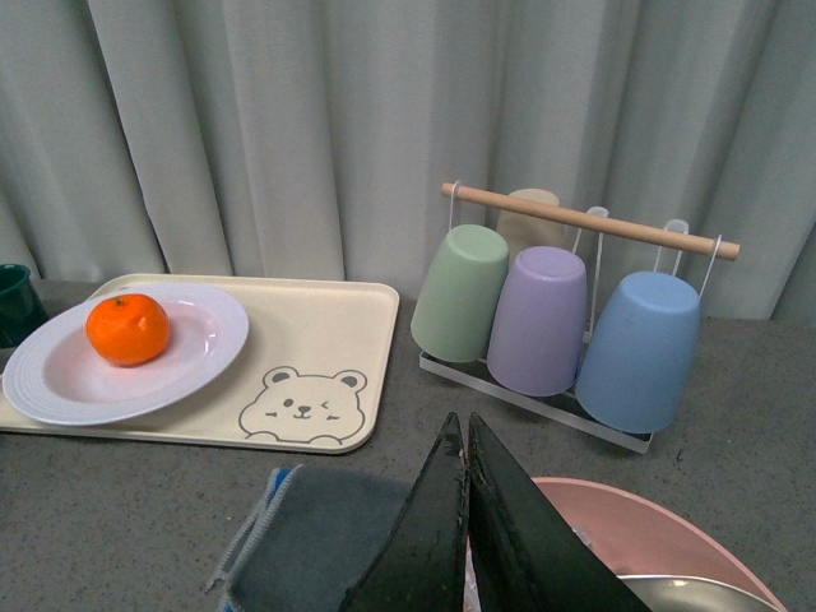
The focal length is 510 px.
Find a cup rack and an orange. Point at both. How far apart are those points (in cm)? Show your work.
Cup rack: pixel (562, 408), depth ~ 46.0 cm
Orange: pixel (125, 325), depth ~ 49.3 cm
Gap across the image ~ 42.3 cm
Depth gap = 49.3 - 46.0 = 3.3 cm
Total distance = sqrt(gap across the image**2 + depth gap**2) = sqrt(42.3**2 + 3.3**2) = 42.4 cm
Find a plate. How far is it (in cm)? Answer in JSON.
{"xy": [58, 383], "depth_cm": 47.9}
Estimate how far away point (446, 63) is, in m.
0.48
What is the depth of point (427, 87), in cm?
49.1
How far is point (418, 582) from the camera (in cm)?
6.0
